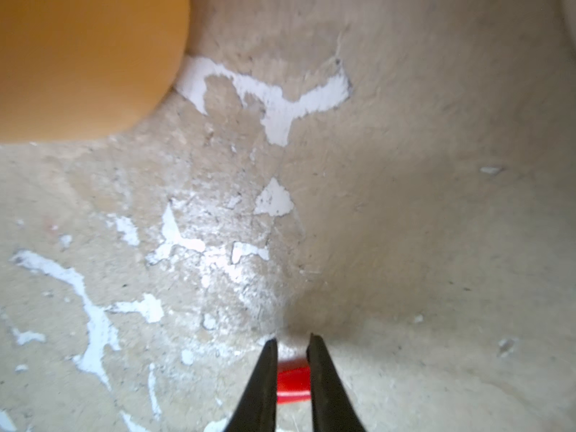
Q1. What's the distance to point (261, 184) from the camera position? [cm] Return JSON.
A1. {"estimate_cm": 9.3}

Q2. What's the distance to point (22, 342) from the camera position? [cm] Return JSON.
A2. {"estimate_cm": 12.2}

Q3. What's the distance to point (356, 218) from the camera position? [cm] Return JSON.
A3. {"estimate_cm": 9.3}

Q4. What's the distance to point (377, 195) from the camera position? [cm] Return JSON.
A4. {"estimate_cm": 9.0}

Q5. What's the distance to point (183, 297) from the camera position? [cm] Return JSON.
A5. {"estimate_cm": 10.8}

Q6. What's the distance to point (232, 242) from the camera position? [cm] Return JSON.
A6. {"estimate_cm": 10.0}

